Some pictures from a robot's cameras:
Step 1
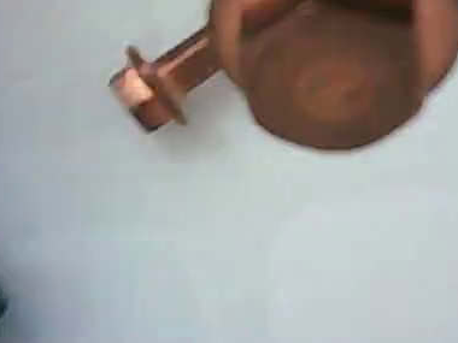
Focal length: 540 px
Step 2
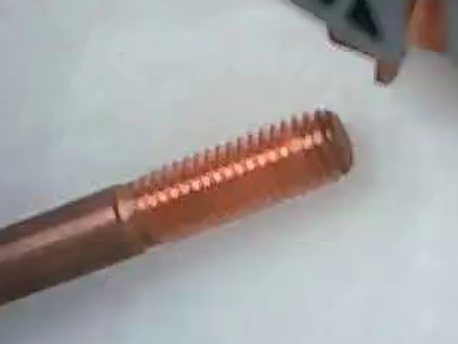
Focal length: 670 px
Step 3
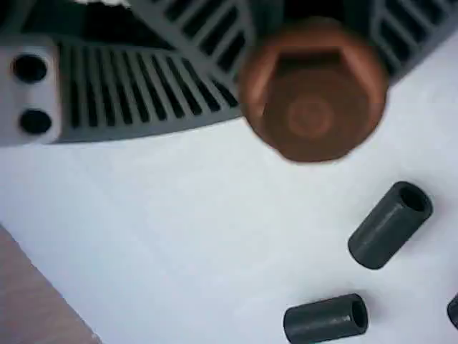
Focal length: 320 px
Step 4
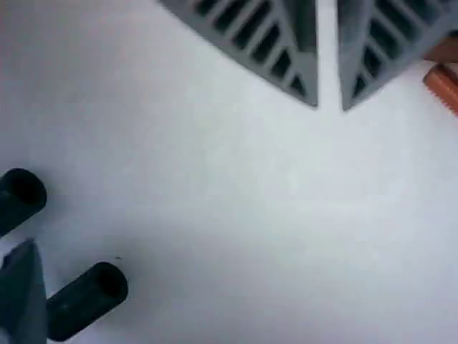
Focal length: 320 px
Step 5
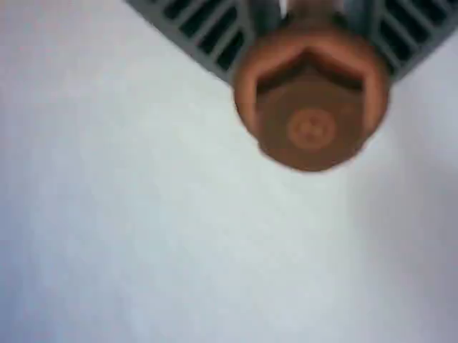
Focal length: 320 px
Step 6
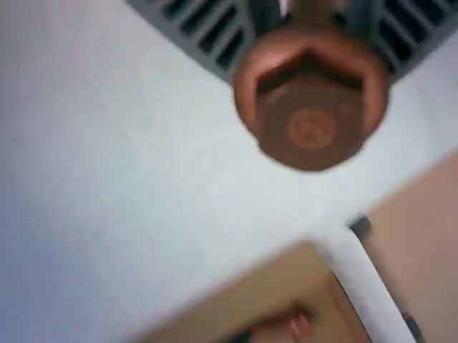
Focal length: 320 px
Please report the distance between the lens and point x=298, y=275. I'd say 31.1 cm.
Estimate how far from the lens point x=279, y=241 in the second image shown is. Roughly 14.5 cm.
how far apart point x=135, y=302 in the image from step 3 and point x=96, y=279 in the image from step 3 That's roughly 2.8 cm.
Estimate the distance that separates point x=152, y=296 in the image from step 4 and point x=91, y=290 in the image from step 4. About 3.5 cm apart.
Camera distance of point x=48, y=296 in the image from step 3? About 19.1 cm.
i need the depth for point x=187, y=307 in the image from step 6 That's 33.6 cm.
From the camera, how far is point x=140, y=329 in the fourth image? Roughly 19.3 cm from the viewpoint.
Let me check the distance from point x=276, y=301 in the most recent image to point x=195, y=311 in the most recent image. roughly 8.5 cm
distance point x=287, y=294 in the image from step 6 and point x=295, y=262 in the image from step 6 Best guess: 3.0 cm.
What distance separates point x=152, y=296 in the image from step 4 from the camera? 19.9 cm from the camera.
